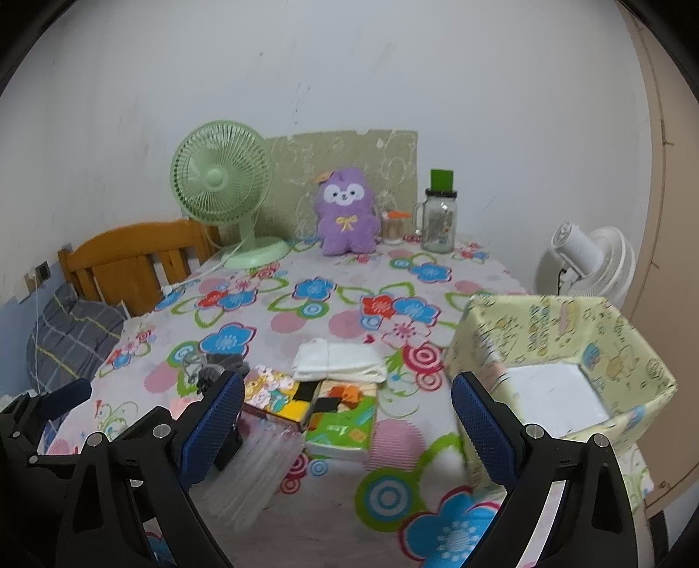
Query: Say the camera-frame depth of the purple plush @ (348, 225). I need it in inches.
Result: roughly 22.1 in
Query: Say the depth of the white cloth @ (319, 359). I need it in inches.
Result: roughly 9.8 in
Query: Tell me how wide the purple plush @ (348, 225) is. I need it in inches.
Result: roughly 4.8 in
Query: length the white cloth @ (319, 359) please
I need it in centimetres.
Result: roughly 8.5 cm
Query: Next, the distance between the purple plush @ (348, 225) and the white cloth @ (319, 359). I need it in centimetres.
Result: roughly 37.9 cm
